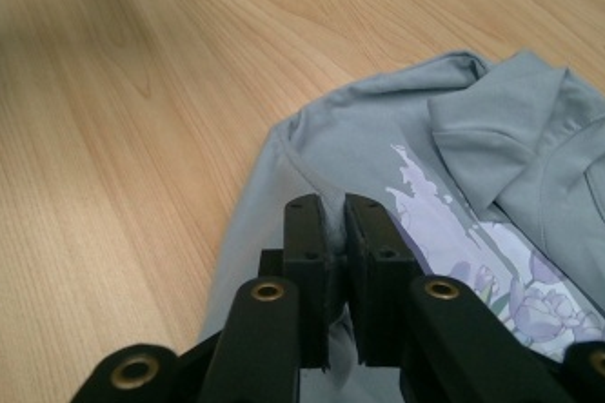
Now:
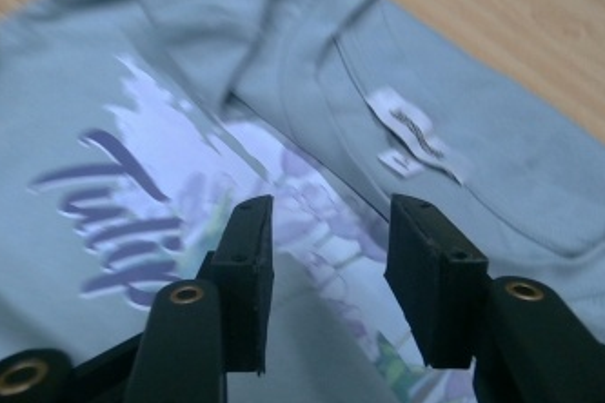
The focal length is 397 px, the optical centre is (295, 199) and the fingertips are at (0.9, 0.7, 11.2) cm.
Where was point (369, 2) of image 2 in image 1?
out of view
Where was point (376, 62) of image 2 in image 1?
out of view
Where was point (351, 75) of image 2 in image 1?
[597, 203]
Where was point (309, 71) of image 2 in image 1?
[562, 194]
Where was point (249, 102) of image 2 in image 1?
[508, 211]
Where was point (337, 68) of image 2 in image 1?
[583, 194]
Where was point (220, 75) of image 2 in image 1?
[492, 185]
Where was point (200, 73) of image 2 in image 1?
[472, 178]
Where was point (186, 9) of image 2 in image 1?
[472, 126]
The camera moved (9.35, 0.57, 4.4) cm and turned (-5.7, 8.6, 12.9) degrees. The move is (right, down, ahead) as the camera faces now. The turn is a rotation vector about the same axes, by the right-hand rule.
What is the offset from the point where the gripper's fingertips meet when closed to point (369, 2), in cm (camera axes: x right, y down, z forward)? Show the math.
In image 1: out of view, so can't triangulate
Estimated depth: about 18.0 cm
Right of the camera = (x - centre x) * depth / focal length = (369 - 295) * 18.0 / 397 = 3.4 cm
Down from the camera = (y - centre y) * depth / focal length = (2 - 199) * 18.0 / 397 = -8.9 cm
From the fingertips = (right, down, depth) - fingertips = (3.4, -8.9, 18.0) - (0.9, 0.7, 11.2) = (2.5, -9.6, 6.8) cm
Would the fingertips close on that exact spot? no
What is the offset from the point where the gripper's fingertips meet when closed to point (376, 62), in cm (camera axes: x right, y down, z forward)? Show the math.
In image 1: out of view, so can't triangulate
Estimated depth: about 17.6 cm
Right of the camera = (x - centre x) * depth / focal length = (376 - 295) * 17.6 / 397 = 3.6 cm
Down from the camera = (y - centre y) * depth / focal length = (62 - 199) * 17.6 / 397 = -6.1 cm
From the fingertips = (right, down, depth) - fingertips = (3.6, -6.1, 17.6) - (0.9, 0.7, 11.2) = (2.7, -6.8, 6.4) cm
Would the fingertips close on that exact spot? no
